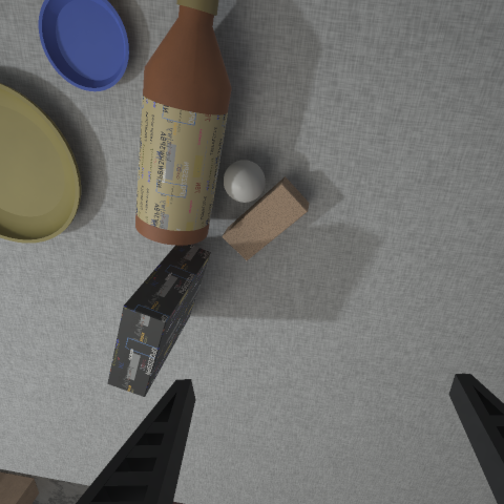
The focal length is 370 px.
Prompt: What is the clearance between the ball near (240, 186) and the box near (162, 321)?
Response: 8.0 cm.

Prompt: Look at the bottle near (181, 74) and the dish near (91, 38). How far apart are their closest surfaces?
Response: 3.2 cm.

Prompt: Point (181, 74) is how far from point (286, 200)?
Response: 13.7 cm.

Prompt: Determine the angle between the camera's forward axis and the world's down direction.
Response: 29°.

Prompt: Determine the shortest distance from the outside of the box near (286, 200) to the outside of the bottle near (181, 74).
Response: 1.4 cm.

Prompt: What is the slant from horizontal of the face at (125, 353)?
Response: 0°.

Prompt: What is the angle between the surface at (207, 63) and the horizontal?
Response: 52°.

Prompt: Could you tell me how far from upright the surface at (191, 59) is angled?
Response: 56°.

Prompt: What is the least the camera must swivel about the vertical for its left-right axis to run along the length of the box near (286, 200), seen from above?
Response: 45°.

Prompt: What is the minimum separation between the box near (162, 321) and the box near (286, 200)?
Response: 3.7 cm.

